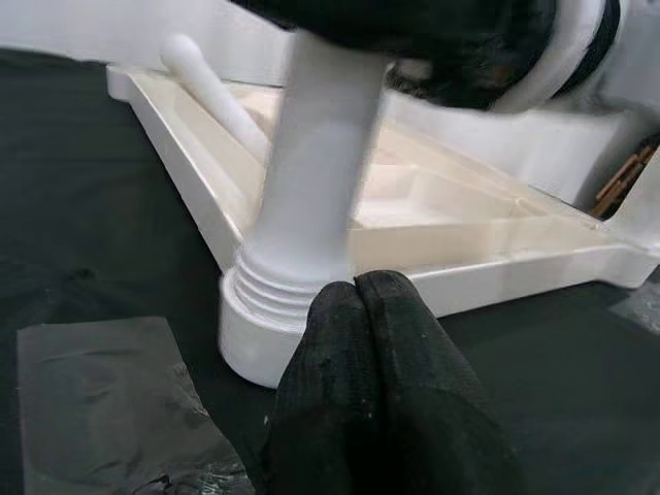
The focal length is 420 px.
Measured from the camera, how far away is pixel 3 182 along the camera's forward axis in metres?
0.29

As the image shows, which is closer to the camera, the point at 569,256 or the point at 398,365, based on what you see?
the point at 398,365

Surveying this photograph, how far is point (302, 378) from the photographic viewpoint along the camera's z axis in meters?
0.06

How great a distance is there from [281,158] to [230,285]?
0.06 meters

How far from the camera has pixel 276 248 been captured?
6.25 inches

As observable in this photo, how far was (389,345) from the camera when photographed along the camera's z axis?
0.07 meters

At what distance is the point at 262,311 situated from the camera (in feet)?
0.54

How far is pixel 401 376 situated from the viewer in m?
0.06

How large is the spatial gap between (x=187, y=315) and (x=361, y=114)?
135 mm

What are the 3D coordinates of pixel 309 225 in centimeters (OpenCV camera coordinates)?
(-0.8, -0.8, 15.2)

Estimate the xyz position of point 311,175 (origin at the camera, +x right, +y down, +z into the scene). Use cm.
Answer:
(-0.7, -2.4, 14.2)

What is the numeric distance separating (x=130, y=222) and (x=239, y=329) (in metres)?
0.15

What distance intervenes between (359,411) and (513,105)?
5.37 inches

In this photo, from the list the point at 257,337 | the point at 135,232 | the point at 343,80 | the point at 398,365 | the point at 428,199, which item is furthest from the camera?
the point at 428,199

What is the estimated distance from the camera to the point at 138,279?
225mm

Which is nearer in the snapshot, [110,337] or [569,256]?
[110,337]

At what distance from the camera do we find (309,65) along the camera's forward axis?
0.12 m

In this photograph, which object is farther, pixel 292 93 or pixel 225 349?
pixel 225 349

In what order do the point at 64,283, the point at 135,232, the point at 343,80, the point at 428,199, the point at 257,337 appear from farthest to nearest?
the point at 428,199 → the point at 135,232 → the point at 64,283 → the point at 257,337 → the point at 343,80

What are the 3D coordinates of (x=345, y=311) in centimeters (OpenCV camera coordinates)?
(0.2, 1.2, 7.6)

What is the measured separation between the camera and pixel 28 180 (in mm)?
296

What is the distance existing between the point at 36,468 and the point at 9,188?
22.1cm
